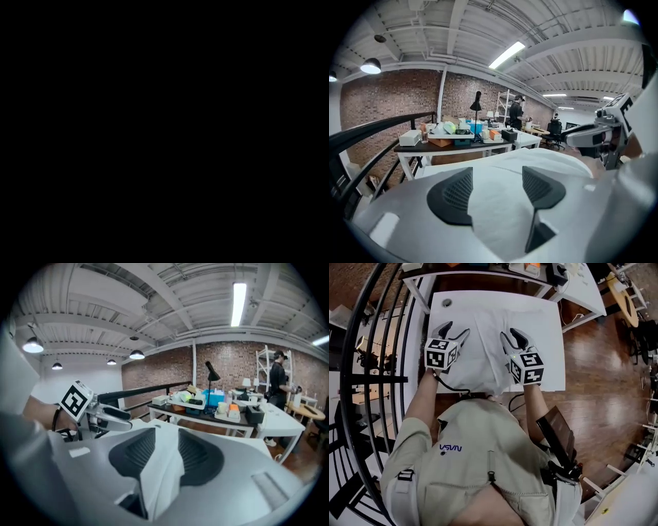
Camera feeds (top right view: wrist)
Question: depth from camera for point (450, 77)
Round it.
Answer: It's about 2.1 m away.

Question: depth from camera for the dark-topped table seen at (438, 148)
Round it.
Answer: It's about 0.5 m away.

Question: depth from camera for point (505, 110)
Round it.
Answer: It's about 2.7 m away.

Question: depth from camera for point (536, 64)
Round it.
Answer: It's about 2.0 m away.

Question: depth from camera for point (490, 106)
Round it.
Answer: It's about 3.1 m away.

Question: depth from camera for point (547, 121)
Round it.
Answer: It's about 5.9 m away.

